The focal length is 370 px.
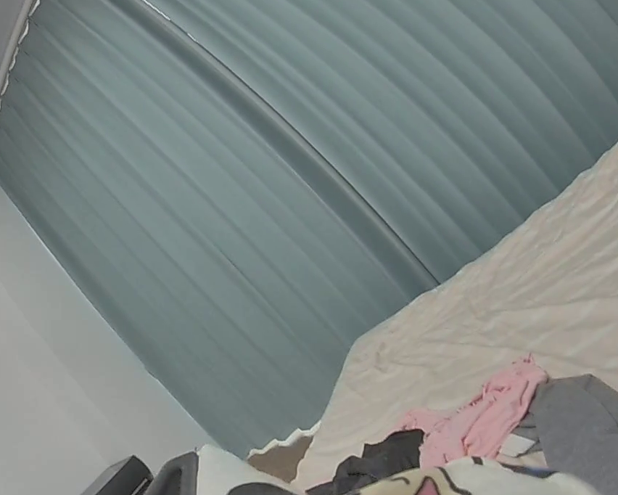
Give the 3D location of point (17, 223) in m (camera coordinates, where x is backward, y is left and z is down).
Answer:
(-2.005, 1.918, -0.181)

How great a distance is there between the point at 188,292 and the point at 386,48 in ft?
4.764

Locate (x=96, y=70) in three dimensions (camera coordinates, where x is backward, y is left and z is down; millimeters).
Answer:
(-1625, 1043, -950)

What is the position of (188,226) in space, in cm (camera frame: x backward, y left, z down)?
(-177.9, 58.4, -10.5)

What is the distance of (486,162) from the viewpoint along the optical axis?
4.501 ft

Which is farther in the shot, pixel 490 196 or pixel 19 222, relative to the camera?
pixel 19 222

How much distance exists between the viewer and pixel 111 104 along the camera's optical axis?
166.8 centimetres

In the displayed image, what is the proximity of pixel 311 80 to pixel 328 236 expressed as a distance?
634 millimetres

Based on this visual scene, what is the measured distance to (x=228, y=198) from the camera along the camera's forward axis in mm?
1678

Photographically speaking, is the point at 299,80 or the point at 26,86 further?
the point at 26,86

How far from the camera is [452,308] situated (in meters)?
1.070

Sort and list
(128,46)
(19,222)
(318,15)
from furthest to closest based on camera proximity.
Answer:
(19,222), (128,46), (318,15)

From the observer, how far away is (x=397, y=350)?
43.23 inches

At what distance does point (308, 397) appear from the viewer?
188.6 cm

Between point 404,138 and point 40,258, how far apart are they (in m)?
2.202

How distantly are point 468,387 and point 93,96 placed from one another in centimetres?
201.7

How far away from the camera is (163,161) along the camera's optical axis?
170.2 cm

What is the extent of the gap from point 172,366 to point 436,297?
1.576 meters

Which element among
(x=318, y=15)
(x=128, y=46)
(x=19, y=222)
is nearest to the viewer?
(x=318, y=15)

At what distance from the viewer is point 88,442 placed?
1861 mm

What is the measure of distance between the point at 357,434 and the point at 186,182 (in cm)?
133.3

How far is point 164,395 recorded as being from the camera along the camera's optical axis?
211.7 cm
